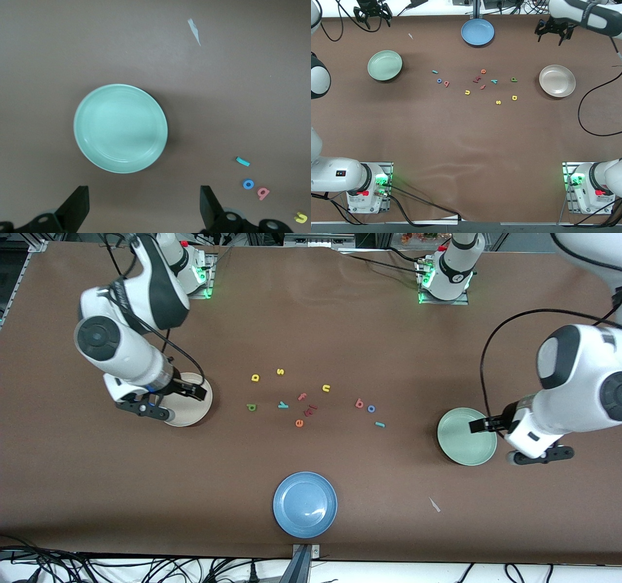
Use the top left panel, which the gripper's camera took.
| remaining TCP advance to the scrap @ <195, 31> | 229 millimeters |
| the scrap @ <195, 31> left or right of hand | right |
